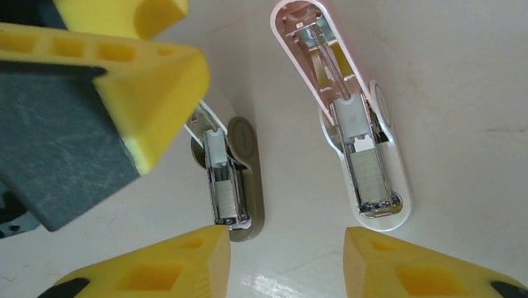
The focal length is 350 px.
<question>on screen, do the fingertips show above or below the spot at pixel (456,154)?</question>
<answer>below</answer>
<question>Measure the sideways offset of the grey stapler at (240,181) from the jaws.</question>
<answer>left: 2.5 cm</answer>
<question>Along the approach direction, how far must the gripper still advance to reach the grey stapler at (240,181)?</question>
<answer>8.2 cm</answer>
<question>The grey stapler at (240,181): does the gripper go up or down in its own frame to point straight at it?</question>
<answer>down</answer>
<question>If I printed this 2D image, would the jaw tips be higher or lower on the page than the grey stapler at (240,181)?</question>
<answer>lower</answer>
